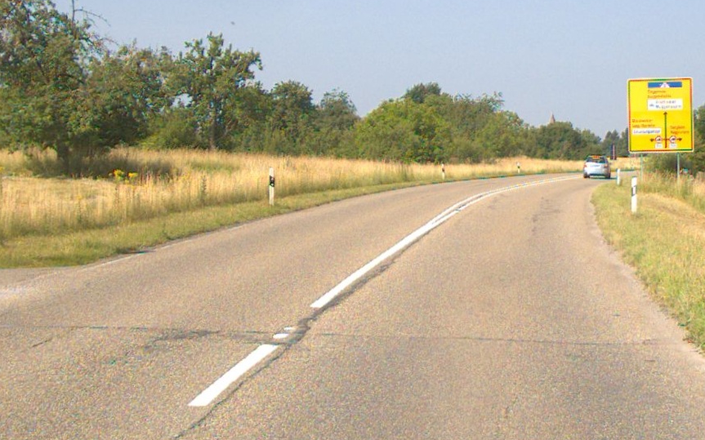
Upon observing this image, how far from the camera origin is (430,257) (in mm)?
21136

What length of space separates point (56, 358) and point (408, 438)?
3747 millimetres

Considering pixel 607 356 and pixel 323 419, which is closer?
pixel 323 419

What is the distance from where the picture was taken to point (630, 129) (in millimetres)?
62962

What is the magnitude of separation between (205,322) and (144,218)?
1590 cm

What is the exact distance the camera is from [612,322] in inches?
519

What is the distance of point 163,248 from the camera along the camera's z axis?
22.1m

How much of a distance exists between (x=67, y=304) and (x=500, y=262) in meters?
8.11

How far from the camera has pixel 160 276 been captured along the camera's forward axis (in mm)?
17258

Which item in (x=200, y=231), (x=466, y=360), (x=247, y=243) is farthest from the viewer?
(x=200, y=231)

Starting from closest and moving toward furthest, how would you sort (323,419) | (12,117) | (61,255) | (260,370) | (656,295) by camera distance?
1. (323,419)
2. (260,370)
3. (656,295)
4. (61,255)
5. (12,117)

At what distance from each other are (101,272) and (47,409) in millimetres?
9562

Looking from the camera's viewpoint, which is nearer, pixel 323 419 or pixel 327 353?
pixel 323 419

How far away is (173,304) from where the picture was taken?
45.9ft

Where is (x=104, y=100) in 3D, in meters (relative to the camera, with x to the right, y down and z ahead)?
(-8.76, -4.09, 47.61)

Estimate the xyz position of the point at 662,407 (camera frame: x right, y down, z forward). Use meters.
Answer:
(2.02, 1.17, 8.54)

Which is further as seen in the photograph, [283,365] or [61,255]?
[61,255]

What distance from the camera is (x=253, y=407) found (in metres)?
8.37

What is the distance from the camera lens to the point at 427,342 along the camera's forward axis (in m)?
11.5

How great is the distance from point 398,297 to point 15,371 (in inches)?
250

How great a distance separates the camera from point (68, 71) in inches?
2053

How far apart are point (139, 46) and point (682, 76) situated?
26.6 meters

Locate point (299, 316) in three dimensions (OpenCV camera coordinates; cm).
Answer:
(-52, 91, 1321)
